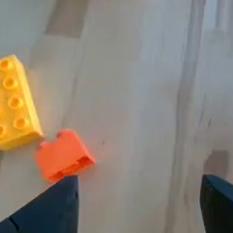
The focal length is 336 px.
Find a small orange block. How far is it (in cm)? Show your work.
Pixel: (62, 156)
Endpoints: (39, 171), (83, 143)
Size in pixels = √((83 − 39)² + (171 − 143)²) = 52 px
Real size ≈ 3.3 cm
Distance = focal length × real size / size in pixels = 336 × 3.3 / 52 = 21.3 cm
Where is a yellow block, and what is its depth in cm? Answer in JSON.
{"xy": [7, 101], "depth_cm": 24.1}
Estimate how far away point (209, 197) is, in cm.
9.6
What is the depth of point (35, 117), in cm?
25.1
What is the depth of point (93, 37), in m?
0.271
